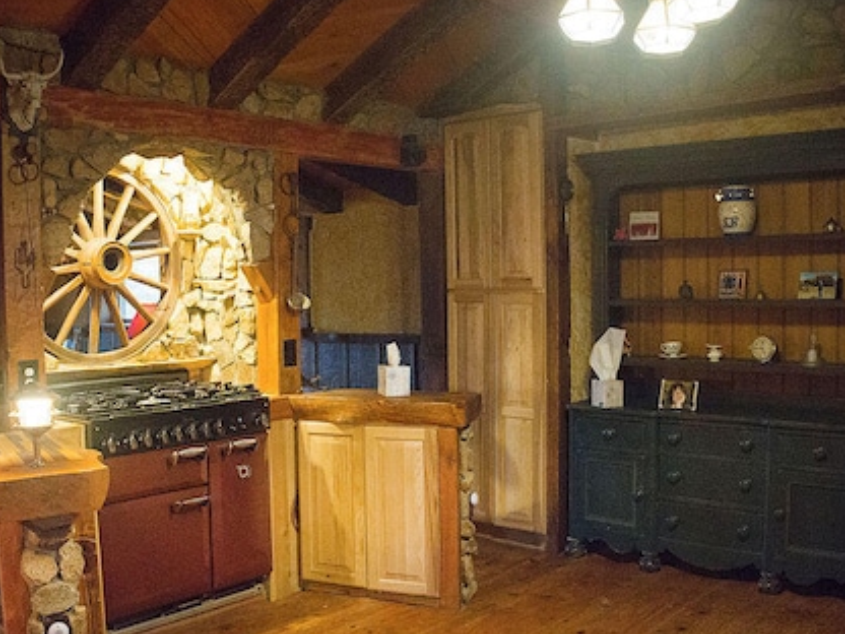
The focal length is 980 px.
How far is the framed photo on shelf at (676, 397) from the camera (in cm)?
522.3
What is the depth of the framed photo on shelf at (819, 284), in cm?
491.4
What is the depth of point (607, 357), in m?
5.457
